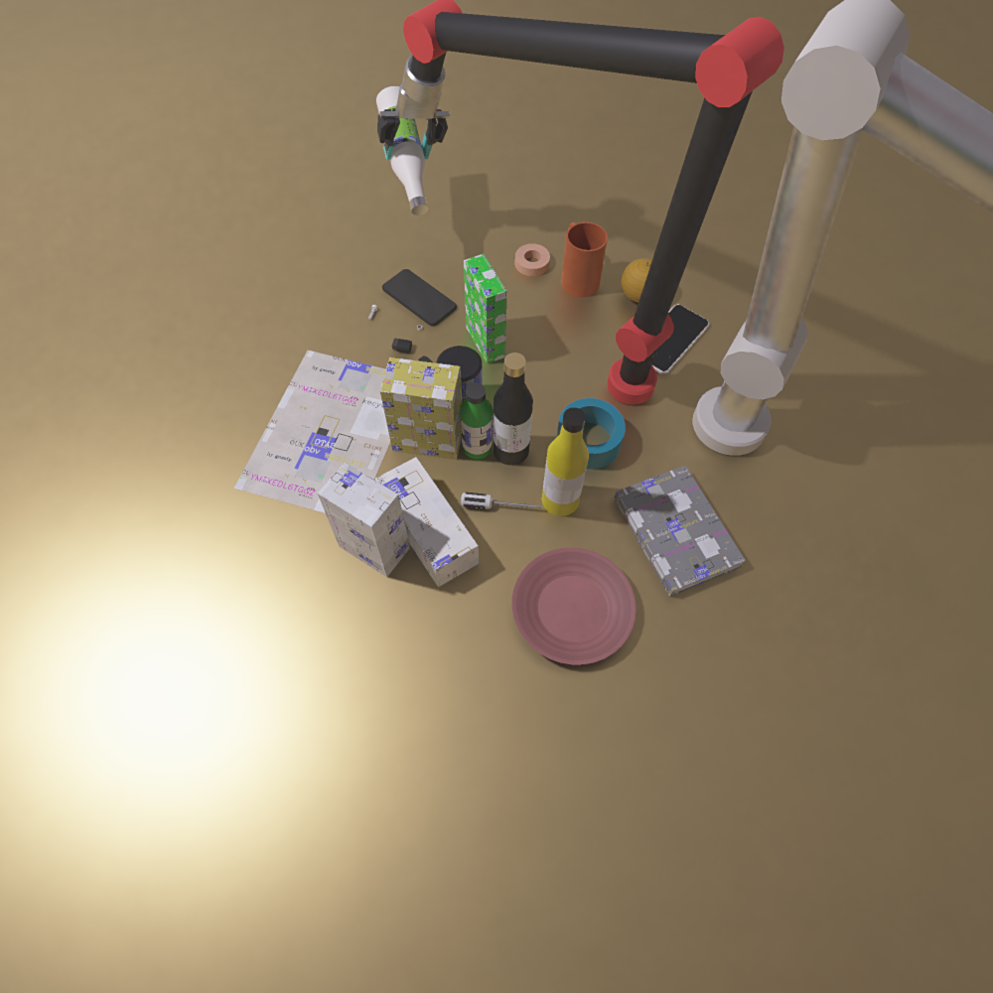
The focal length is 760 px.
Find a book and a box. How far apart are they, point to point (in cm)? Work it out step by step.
Book: pixel (678, 530), depth ≈ 116.4 cm
Box: pixel (431, 523), depth ≈ 112.1 cm
Gap across the image ≈ 37.6 cm
Depth gap = 116.4 − 112.1 = 4.3 cm
Straight-line distance = √(gap across the image² + depth gap²) = √(37.6² + 4.3²) = 37.8 cm
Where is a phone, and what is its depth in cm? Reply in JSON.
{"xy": [419, 297], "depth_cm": 141.3}
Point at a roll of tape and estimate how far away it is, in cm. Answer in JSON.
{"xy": [534, 253], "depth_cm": 146.6}
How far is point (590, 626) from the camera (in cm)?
111.0
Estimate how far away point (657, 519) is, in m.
1.17
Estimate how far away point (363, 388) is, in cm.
132.0
